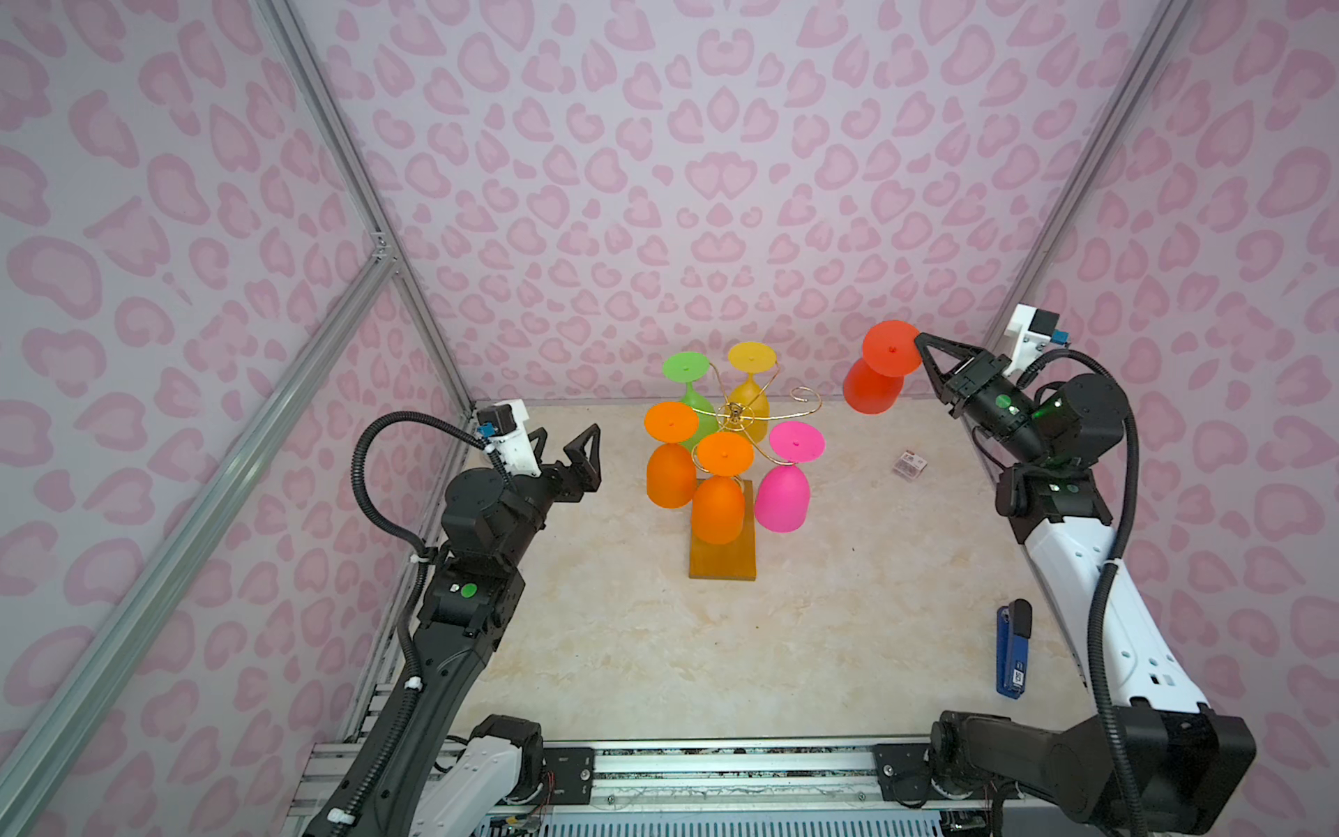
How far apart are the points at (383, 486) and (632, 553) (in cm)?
47.1
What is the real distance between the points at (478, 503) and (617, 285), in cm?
65.6
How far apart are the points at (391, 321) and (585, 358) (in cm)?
37.9
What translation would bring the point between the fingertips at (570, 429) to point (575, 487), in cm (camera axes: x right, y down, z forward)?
2.1, 7.3, -6.4
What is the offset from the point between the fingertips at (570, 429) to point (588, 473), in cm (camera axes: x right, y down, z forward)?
3.9, 5.5, -7.5
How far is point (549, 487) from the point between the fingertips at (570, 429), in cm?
10.9
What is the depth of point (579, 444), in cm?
61.8
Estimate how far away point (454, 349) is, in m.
1.15
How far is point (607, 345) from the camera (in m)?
1.15
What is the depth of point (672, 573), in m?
0.95
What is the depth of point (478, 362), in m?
1.18
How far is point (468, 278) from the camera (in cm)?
102.2
